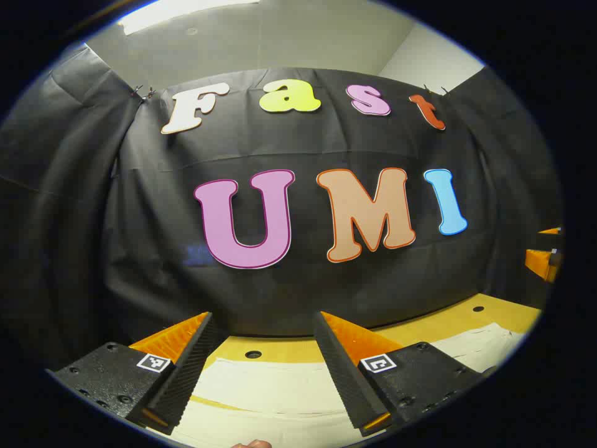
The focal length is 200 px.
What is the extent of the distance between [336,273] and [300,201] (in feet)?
0.902

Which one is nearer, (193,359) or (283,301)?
(193,359)

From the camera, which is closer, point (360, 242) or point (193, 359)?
point (193, 359)

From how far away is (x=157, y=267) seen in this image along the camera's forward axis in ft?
1.851

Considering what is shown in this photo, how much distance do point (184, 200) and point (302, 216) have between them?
15.72 inches

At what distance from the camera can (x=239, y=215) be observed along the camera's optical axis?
0.587 metres

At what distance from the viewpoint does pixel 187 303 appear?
57.6 centimetres

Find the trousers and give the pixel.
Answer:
(267, 388)

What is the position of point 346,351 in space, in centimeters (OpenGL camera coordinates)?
(2.8, -7.3, -8.1)

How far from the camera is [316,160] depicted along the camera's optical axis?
0.612 meters

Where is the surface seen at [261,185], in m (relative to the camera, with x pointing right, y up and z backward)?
(-0.110, 0.133, -0.588)

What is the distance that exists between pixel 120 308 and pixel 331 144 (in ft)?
3.636

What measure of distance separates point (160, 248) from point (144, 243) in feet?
0.265

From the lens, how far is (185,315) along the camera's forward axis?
22.47 inches

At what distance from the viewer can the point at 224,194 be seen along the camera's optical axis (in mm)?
585

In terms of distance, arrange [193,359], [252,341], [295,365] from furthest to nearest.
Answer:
1. [252,341]
2. [295,365]
3. [193,359]

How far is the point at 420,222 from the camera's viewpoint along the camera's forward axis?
0.598 metres

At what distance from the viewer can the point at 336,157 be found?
0.615 meters
